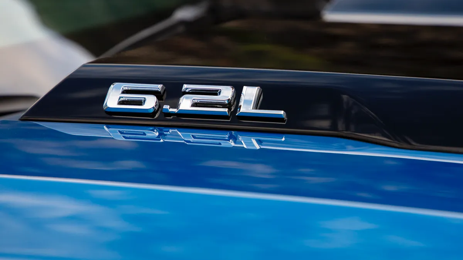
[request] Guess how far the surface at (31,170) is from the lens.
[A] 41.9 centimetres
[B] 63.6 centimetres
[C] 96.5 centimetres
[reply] A
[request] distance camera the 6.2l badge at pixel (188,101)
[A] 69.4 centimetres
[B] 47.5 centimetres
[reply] B
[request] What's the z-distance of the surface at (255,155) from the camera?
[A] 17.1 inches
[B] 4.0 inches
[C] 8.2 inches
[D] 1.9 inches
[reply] A
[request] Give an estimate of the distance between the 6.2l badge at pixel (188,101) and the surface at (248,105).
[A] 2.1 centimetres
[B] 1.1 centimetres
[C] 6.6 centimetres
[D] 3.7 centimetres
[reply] D
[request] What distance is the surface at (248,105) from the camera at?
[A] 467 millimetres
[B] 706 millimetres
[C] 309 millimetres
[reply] A
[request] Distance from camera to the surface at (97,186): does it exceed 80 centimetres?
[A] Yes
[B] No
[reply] B
